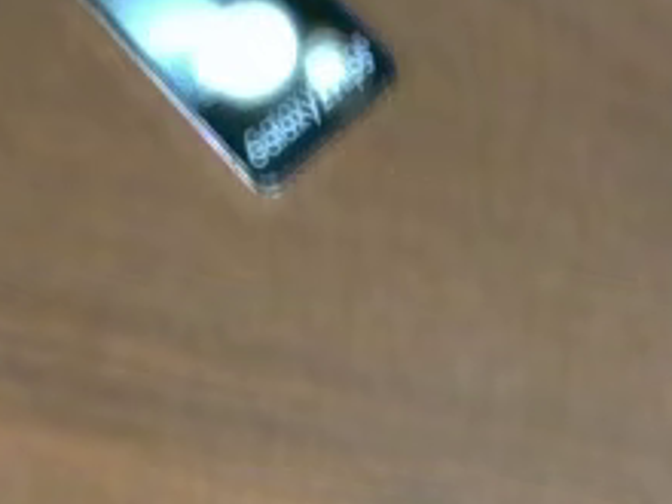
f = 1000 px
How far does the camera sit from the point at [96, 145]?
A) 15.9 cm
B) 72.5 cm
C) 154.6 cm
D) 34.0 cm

D) 34.0 cm

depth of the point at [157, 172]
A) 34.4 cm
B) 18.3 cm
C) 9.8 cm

A) 34.4 cm

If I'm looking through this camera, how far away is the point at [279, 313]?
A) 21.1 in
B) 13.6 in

B) 13.6 in

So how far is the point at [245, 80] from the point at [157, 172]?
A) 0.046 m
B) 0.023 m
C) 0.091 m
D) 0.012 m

A) 0.046 m

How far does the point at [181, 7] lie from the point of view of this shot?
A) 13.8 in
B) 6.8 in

A) 13.8 in

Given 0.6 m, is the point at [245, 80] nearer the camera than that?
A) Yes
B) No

A) Yes

